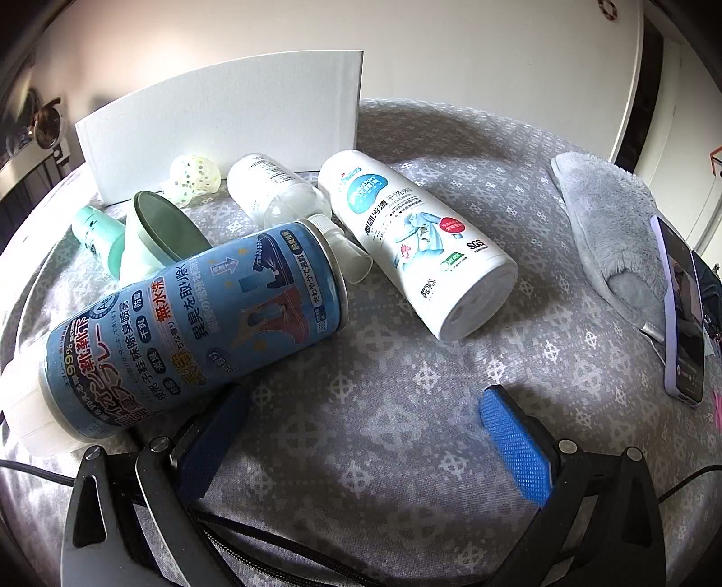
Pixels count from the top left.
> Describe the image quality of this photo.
The view is wide and fisheye-distorted, with dark corners and fairly clear objects in the middle.
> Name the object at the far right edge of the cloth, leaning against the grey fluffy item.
a smartphone in a light purple case
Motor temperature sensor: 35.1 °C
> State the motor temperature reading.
35.1 °C
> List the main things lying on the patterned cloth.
spray can, bottles, green cup, speckled ball, white box, grey fluffy item, phone
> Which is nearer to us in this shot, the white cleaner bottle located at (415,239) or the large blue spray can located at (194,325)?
The large blue spray can
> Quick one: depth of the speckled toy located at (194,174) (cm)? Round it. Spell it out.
Seventeen centimetres
